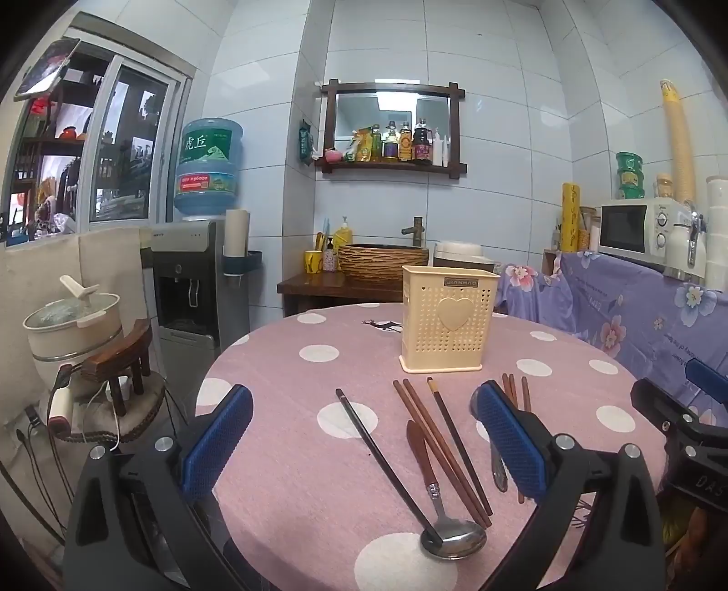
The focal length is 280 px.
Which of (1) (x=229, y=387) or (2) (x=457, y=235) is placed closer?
(1) (x=229, y=387)

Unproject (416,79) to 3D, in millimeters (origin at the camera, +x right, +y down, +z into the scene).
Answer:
(286, -1259, 1157)

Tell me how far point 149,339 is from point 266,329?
10.75 inches

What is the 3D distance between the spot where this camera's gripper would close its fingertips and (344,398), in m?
0.22

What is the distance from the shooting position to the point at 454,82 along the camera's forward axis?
113.2cm

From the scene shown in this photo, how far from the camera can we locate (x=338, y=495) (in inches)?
7.63

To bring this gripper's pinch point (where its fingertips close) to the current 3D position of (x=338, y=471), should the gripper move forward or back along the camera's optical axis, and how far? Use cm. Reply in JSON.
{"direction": "forward", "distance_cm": 9.1}

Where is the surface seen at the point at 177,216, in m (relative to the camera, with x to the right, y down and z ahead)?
(-0.804, -0.381, 0.957)

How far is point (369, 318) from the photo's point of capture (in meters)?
0.68

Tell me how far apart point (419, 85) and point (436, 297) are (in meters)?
1.39

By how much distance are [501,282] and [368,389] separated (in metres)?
0.84

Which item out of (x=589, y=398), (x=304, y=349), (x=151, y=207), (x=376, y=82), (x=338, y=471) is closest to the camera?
(x=338, y=471)

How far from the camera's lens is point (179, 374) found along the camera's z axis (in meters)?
0.96

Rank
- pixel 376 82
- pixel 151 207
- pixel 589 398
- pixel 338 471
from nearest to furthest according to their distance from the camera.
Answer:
pixel 338 471, pixel 589 398, pixel 151 207, pixel 376 82

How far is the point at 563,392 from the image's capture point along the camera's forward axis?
0.33 m

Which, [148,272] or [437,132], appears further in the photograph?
[437,132]

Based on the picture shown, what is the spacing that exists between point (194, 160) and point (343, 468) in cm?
106.4

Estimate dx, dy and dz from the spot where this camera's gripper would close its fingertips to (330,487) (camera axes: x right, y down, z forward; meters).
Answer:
(-0.029, 0.122, 0.072)

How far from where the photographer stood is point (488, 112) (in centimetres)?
115.6

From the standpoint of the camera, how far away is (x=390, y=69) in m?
1.16

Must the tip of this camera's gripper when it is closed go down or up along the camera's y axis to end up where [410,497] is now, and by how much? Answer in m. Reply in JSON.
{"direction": "down", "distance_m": 0.124}

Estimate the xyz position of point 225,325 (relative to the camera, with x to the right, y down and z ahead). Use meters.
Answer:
(-0.534, 0.077, 0.977)

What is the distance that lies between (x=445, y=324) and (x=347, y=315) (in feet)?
1.12

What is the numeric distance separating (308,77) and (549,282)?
144.2 cm

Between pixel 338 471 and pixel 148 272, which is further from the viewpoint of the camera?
pixel 148 272

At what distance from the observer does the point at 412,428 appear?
0.916 ft

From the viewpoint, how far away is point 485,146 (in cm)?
122.0
